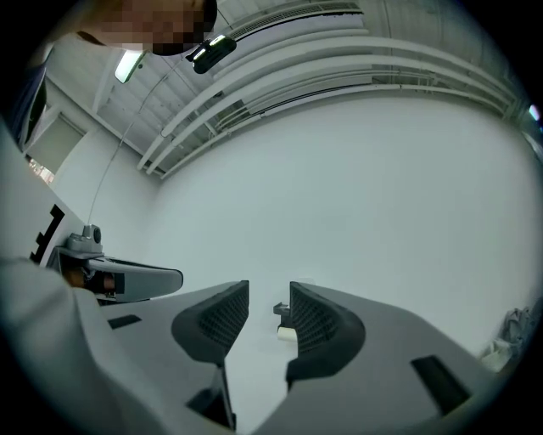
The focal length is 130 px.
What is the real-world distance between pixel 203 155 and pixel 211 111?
54.4cm

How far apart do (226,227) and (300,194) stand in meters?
0.45

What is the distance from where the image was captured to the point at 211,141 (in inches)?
48.23

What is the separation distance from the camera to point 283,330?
0.33 metres

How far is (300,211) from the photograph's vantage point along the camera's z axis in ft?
1.85

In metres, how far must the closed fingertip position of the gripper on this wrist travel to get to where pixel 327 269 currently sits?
0.42

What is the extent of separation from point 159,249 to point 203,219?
0.68 metres

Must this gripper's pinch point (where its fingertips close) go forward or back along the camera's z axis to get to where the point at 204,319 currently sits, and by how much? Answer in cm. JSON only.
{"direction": "back", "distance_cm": 5.0}

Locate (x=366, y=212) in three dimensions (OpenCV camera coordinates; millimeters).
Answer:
(387, -20, 449)

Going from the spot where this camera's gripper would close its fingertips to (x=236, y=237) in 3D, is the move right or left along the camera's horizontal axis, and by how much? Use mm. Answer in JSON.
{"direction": "left", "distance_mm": 176}

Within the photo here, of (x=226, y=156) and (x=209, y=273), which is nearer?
(x=209, y=273)

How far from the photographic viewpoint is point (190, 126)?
103.8 centimetres

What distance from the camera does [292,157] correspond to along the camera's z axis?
28.83 inches

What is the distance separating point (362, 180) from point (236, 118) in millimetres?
1304

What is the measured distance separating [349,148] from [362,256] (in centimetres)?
56.8

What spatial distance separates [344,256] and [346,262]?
27mm

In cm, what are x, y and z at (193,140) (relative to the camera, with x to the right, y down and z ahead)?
(-112.8, -112.5, 154.1)

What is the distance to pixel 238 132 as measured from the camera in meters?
1.19

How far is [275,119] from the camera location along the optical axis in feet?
3.38

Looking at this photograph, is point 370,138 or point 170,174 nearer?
point 370,138

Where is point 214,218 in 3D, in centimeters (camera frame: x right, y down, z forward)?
(-36.8, 0.7, 78.9)

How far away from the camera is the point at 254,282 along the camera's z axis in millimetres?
523

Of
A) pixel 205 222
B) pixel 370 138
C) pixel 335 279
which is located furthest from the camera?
pixel 205 222

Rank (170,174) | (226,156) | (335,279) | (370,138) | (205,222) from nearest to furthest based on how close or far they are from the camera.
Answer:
(335,279)
(370,138)
(205,222)
(226,156)
(170,174)

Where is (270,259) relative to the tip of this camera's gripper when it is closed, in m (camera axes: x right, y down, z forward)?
(0.003, 0.127, 0.428)

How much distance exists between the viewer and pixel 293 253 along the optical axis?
0.51 m

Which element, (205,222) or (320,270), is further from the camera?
(205,222)
